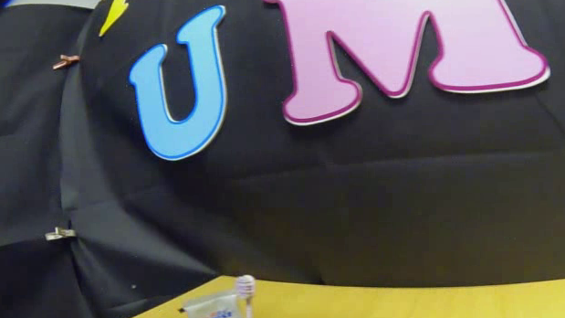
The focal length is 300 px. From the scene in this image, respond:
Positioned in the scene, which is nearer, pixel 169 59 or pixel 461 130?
pixel 461 130

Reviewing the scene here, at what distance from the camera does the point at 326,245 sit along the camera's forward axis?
0.47 metres

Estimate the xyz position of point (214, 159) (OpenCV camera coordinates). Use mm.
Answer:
(-130, -2, 556)

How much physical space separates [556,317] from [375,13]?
513 mm

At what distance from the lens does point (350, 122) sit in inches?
15.76

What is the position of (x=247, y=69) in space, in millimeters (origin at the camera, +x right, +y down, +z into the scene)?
(-64, -171, 478)

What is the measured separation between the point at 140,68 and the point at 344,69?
0.49 meters

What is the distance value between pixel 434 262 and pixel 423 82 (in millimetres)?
298

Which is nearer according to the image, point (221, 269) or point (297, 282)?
point (297, 282)

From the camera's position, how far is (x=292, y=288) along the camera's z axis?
51.9cm

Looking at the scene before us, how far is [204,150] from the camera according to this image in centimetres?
56.7

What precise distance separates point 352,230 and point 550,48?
16.72 inches

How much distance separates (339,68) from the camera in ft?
1.28

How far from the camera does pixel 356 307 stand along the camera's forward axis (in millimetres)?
391

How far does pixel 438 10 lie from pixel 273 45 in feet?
0.83

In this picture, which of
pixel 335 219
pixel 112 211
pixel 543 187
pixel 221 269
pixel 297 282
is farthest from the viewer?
pixel 112 211

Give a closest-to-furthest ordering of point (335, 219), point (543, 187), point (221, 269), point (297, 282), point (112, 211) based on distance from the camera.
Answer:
point (543, 187)
point (335, 219)
point (297, 282)
point (221, 269)
point (112, 211)

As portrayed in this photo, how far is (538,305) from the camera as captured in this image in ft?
0.73

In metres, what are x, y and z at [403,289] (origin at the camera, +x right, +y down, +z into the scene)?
(0.193, 0.240, 0.405)

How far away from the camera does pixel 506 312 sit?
243mm

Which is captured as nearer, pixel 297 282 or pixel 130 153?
pixel 297 282

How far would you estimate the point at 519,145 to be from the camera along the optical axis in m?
0.27

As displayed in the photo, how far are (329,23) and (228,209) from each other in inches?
16.53
